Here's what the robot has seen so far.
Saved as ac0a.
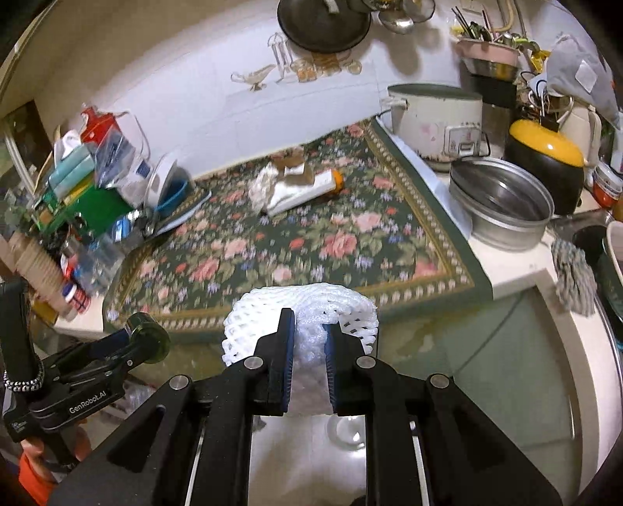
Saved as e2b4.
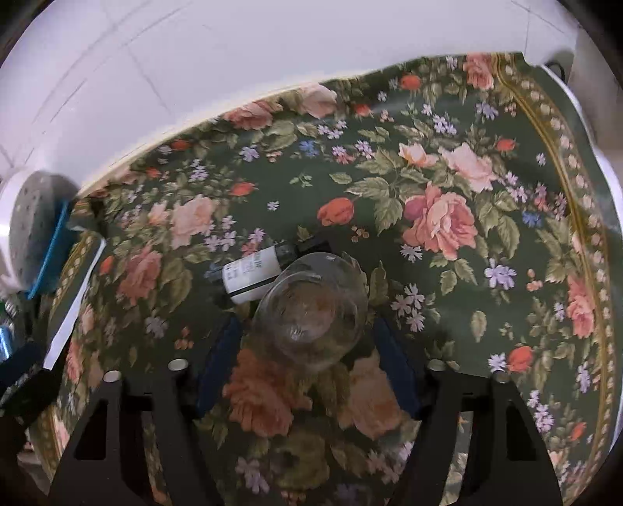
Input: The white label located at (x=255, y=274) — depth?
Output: 14.4 centimeters.
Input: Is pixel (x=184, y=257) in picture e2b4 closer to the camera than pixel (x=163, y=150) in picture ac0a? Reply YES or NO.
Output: YES.
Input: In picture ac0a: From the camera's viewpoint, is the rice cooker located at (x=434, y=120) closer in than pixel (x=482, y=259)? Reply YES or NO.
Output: NO.
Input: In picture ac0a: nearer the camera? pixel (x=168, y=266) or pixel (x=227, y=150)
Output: Pixel (x=168, y=266).
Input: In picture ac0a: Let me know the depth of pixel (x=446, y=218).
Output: 36.9 centimeters.
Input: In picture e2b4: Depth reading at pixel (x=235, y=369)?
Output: 13.3 centimeters.
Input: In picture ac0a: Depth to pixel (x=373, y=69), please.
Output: 48.4 centimeters.
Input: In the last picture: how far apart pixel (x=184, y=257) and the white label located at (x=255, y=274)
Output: 7.6 centimeters.
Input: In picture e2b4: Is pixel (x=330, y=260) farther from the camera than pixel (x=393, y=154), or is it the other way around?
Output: Pixel (x=393, y=154).
